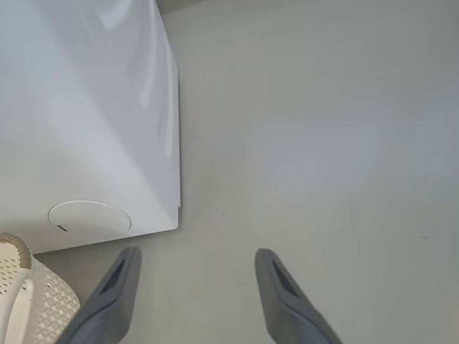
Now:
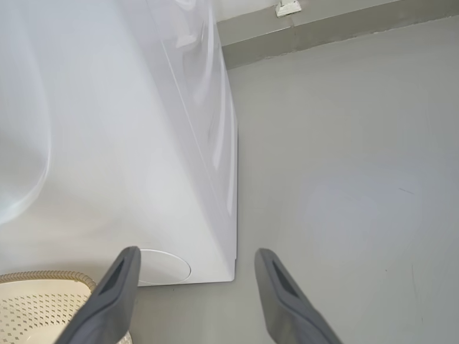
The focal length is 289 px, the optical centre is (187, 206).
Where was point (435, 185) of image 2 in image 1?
[370, 115]
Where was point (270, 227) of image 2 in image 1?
[214, 171]
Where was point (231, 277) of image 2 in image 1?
[174, 225]
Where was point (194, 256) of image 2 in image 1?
[131, 203]
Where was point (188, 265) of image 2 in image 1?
[128, 214]
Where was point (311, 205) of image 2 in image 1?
[254, 146]
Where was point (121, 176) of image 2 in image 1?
[23, 110]
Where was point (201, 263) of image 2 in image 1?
[140, 210]
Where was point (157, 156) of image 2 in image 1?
[57, 79]
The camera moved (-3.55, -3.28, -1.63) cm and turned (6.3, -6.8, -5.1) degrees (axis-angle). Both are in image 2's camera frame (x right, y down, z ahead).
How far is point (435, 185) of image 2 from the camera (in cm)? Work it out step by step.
In image 1: (370, 115)
Lens distortion: too large to triangulate
Depth by eye: about 42.6 cm
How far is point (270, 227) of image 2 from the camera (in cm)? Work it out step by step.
In image 1: (214, 171)
Lens distortion: small
Corrected for the turn = (214, 171) rotated by (-6.3, 6.8, 5.1) degrees = (250, 207)
Shift in x = 250 - 270 = -20 px
Pixels from centre = 250 - 187 = 63 px
Depth = (focal length * move right - pixels from centre * move ahead) / shift = (289 * (-3.55) - 63 * (-1.63)) / (-20) = (-1025.95 - (-102.69)) / (-20) = -923.26 / (-20) = 46.2 cm
